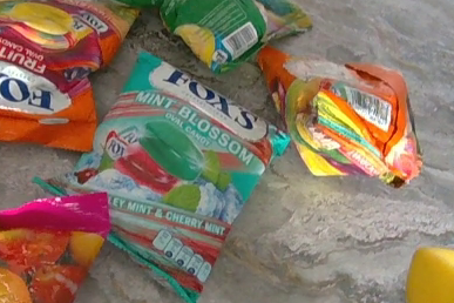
[request] Advancing 44 centimeters: do the gripper fingertips pass the orange packet at (25, 71)?
[reply] Yes.
[request] In the image, to move the orange packet at (25, 71) to the green packet at (207, 0), is the direction down or up?
[reply] Up.
[request] In the camera's frame, what displacement brings the teal packet at (177, 170) to where the orange packet at (25, 71) is? Give left/right, up/down and forward/back. Use cm.
[reply] Left by 11.1 centimeters / up by 6.7 centimeters / forward by 3.7 centimeters.
[request] Given a maximum fingertip travel of 33 centimeters, is the crumpled orange-striped packet at (347, 118) out of reach of the gripper?
[reply] No.
[request] moving the gripper 14 centimeters forward: do the fingertips end up short of the green packet at (207, 0)?
[reply] Yes.
[request] Which side should the gripper move toward to increase its distance from the green packet at (207, 0)?
[reply] Left.
